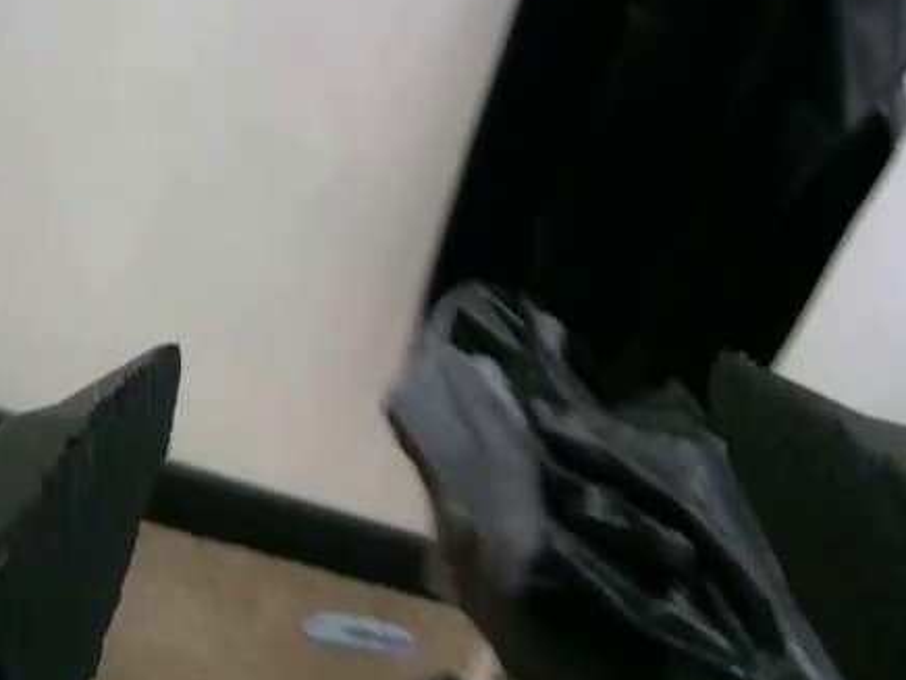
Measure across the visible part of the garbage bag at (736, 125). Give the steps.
Real span ≈ 26.7 cm
Edge pixels: (513, 19), (869, 188)
Span in the image = √((869 − 513)² + (188 − 19)²) = 394 px
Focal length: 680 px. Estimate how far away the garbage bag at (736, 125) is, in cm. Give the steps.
Distance = focal length × real span / span in the image = 680 × 26.7 / 394 = 46.1 cm
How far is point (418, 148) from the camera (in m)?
0.504
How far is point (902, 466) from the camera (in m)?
0.087
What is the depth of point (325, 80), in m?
0.473
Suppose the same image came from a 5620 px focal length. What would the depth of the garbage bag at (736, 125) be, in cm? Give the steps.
Distance = focal length × real span / span in the image = 5620 × 26.7 / 394 = 380.8 cm
